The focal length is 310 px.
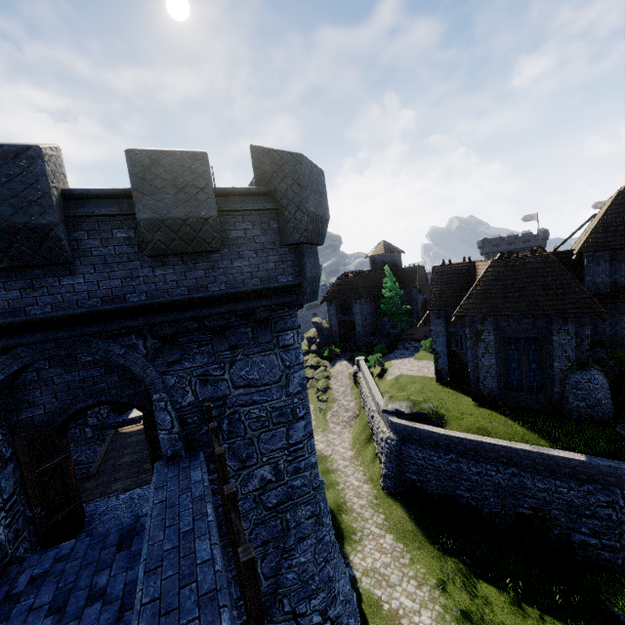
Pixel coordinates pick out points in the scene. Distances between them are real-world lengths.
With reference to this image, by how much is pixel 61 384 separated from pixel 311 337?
40.1m

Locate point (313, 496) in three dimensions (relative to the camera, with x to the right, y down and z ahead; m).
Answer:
(0.04, 4.83, 8.20)

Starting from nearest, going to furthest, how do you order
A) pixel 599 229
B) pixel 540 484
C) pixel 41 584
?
pixel 41 584 < pixel 540 484 < pixel 599 229

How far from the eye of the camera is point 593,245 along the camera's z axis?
1786 cm

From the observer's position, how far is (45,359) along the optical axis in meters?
6.64

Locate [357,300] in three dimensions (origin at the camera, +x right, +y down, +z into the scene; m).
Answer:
(5.99, -1.61, 41.25)

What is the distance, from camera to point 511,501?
15.3 m

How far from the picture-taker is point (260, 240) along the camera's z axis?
267 inches

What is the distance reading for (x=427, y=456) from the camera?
17828 mm

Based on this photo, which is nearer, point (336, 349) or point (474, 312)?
point (474, 312)

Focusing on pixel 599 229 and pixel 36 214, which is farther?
pixel 599 229

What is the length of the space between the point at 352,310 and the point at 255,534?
118ft

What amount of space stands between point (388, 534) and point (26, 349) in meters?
18.6

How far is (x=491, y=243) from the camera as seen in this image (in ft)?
206

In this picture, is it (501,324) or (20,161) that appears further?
(501,324)

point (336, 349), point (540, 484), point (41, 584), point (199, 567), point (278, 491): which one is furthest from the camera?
point (336, 349)

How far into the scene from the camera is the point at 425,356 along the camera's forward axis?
3195cm

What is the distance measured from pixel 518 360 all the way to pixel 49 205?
2209 centimetres

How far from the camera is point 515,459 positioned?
612 inches

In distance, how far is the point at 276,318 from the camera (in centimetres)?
753

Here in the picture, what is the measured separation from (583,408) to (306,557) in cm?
1716

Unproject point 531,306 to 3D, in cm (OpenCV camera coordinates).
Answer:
(1240, -36, 1767)

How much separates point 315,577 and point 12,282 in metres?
9.35
